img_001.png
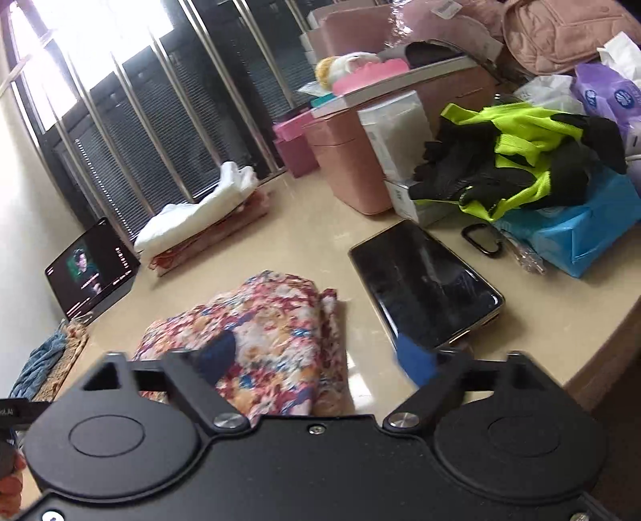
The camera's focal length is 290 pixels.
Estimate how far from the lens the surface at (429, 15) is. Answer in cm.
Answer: approximately 35.2 centimetres
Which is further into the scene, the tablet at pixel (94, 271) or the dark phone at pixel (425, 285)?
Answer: the tablet
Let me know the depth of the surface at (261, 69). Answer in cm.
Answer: approximately 71.5 centimetres
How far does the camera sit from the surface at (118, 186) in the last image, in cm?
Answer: approximately 75.2 centimetres
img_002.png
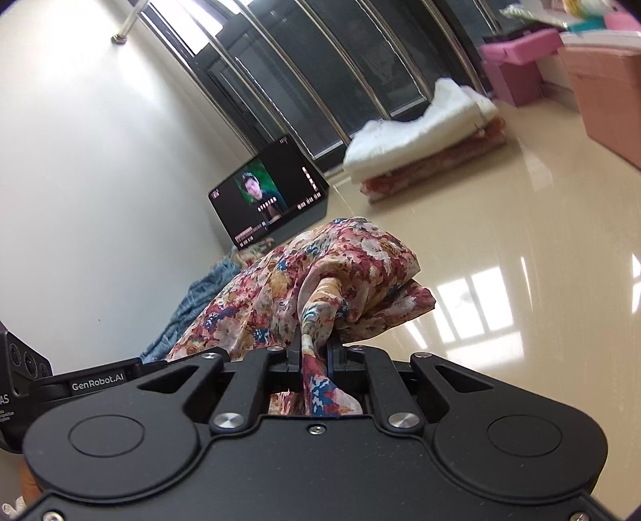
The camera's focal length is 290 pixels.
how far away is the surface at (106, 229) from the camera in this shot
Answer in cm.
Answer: approximately 53.9 centimetres
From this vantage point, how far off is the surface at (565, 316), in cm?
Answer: approximately 15.3 centimetres
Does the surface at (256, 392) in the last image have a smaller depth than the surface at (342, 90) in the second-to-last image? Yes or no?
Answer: yes
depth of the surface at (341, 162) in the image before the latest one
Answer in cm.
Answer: approximately 32.4 centimetres
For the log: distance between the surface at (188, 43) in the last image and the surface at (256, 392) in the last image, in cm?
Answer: approximately 107.9 centimetres
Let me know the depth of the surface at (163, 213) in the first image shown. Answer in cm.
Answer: approximately 61.9 centimetres
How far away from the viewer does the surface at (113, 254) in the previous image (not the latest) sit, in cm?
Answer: approximately 66.5 centimetres
